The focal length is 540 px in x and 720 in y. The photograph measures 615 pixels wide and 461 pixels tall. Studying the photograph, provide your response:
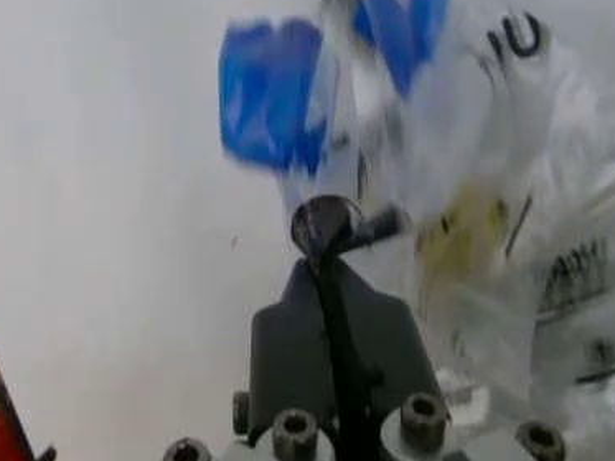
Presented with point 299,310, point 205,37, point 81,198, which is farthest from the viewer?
point 81,198

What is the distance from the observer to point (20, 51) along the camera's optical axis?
2.310 ft

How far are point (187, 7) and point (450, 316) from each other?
1.226ft

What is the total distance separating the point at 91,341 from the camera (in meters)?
0.76

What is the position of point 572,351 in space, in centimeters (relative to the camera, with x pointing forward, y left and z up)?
(44.4, -21.5, -7.4)

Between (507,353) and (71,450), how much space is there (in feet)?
2.28

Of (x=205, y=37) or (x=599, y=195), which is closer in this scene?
(x=599, y=195)

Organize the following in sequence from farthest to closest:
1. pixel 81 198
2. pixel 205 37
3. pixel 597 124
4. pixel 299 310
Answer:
1. pixel 81 198
2. pixel 205 37
3. pixel 597 124
4. pixel 299 310

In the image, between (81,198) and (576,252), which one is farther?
(81,198)

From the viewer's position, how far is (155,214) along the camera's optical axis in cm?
66.7

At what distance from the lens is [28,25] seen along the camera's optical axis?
689 mm

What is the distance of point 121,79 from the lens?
0.65m

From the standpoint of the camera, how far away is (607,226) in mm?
423

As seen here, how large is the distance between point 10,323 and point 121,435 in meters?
0.24

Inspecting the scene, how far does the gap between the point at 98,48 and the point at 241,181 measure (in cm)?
23.0

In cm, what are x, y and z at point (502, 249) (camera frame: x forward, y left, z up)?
(45.5, -16.0, -1.2)

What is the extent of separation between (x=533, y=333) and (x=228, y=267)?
33.7 centimetres

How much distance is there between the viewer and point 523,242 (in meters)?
0.45

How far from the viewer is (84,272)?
2.427 feet

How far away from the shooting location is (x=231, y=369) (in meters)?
0.66

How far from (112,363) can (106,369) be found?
0.02m

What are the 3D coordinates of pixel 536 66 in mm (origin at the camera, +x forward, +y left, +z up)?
(436, -177, 95)

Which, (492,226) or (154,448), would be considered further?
(154,448)
